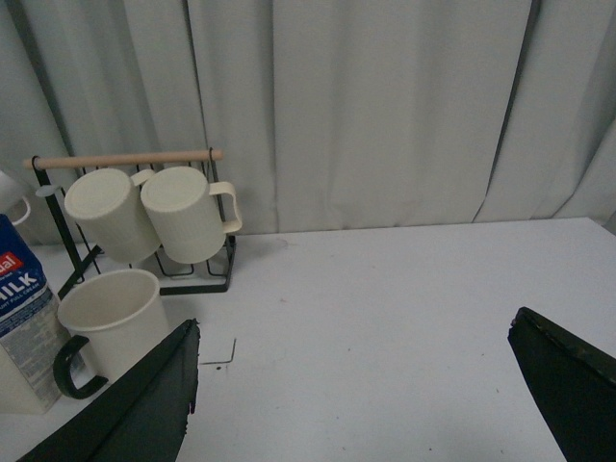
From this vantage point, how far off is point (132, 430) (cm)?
It's 7.0 cm away.
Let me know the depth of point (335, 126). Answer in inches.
Approximately 21.2 in.
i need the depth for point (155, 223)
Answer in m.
0.435 m from the camera.
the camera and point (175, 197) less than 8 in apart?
No.
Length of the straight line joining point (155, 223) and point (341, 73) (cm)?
I'd say 30.0 cm.
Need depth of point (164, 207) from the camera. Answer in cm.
Roughly 41.5 cm from the viewpoint.
